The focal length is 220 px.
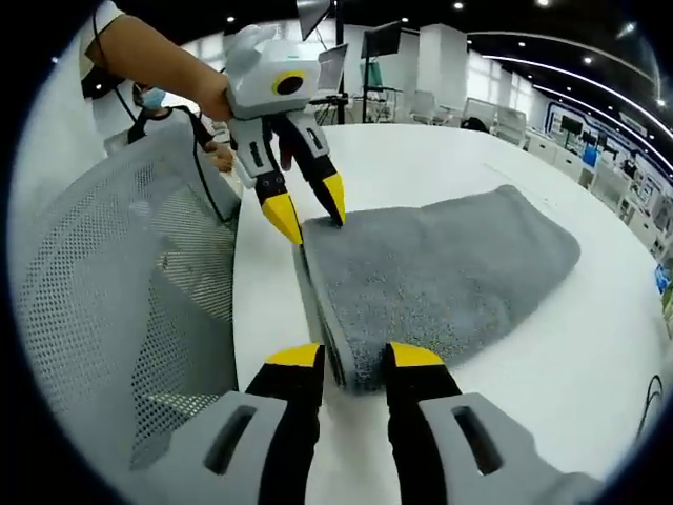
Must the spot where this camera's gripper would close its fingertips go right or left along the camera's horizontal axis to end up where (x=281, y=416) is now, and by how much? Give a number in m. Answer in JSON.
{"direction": "left", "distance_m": 0.031}

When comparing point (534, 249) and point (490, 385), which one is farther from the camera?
point (534, 249)

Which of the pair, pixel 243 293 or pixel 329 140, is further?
pixel 329 140

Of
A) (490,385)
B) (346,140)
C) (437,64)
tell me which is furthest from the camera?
(437,64)

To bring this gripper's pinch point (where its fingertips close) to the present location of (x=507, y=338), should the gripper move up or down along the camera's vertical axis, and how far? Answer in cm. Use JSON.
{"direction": "down", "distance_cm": 2.3}

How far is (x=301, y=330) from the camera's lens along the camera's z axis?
16.0 centimetres

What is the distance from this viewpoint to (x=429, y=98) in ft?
8.93

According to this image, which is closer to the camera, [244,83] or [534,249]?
[244,83]

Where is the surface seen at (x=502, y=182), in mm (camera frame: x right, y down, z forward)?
(345, -145, 399)

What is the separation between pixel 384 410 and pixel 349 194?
0.28 metres

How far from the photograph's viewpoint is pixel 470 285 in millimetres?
167

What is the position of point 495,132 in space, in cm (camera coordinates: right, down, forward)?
(186.0, -145.1, 208.2)

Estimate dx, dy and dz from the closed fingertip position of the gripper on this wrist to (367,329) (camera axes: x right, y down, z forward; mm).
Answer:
(2, -1, 13)

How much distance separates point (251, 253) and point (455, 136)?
87.0 centimetres

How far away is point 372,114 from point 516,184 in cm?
222.7

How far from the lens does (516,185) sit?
1.293 feet

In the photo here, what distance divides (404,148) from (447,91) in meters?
4.22

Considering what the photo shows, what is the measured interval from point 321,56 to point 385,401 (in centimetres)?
126.2

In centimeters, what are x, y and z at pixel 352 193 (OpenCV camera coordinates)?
(0.7, -8.1, 32.8)

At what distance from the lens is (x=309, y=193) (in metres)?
0.33

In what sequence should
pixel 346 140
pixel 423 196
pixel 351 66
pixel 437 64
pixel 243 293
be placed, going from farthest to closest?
1. pixel 351 66
2. pixel 437 64
3. pixel 346 140
4. pixel 423 196
5. pixel 243 293

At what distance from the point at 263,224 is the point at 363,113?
78.28 inches

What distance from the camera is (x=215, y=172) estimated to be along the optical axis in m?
0.29

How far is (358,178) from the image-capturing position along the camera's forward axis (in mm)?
371

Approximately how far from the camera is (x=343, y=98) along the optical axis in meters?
0.79

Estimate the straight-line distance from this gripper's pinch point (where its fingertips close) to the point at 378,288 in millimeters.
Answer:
49

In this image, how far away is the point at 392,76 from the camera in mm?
3721
